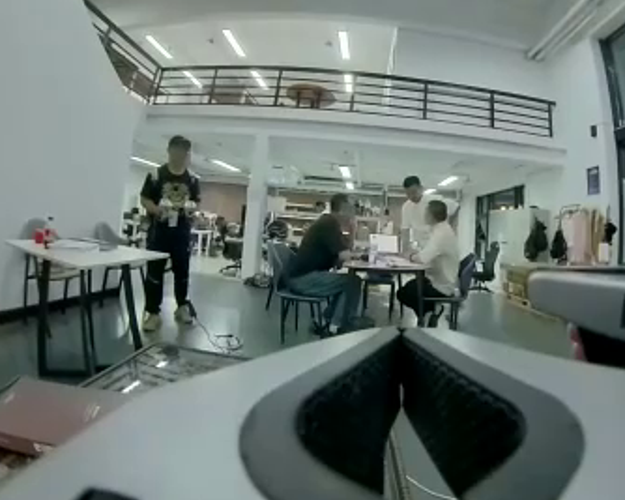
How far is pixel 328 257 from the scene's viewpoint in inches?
90.86

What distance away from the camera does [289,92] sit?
4.390 metres

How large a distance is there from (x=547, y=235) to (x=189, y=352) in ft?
17.408

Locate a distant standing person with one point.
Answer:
(174, 206)

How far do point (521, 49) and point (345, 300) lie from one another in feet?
18.115

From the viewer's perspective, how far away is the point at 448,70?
12.583 ft

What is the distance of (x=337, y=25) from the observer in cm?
476.4

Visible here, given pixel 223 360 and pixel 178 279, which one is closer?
pixel 223 360

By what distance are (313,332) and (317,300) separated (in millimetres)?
456

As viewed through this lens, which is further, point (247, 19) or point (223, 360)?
point (247, 19)

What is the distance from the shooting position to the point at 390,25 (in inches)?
149.79

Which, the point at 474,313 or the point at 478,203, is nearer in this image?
the point at 474,313

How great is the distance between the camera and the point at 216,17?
14.025ft

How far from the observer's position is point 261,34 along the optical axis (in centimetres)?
539.4

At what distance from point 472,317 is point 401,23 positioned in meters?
4.777

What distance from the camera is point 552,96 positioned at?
3370 millimetres

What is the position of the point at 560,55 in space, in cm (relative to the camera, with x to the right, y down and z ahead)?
(424.6, -338.8, 294.9)

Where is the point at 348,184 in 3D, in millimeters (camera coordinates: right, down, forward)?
(786, -1458, 6203)
